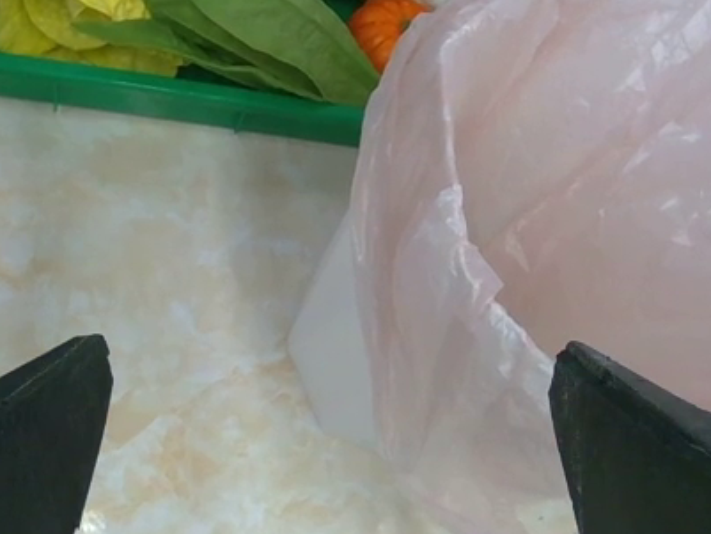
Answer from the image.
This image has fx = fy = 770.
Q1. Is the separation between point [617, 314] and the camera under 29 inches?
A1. yes

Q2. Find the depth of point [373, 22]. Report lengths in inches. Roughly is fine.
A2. That's 22 inches.

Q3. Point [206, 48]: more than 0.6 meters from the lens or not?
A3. no

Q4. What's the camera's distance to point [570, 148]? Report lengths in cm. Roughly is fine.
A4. Around 39 centimeters.

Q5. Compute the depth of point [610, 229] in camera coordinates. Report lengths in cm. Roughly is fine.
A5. It's roughly 40 centimeters from the lens.

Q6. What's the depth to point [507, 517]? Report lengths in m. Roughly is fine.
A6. Roughly 0.34 meters from the viewpoint.

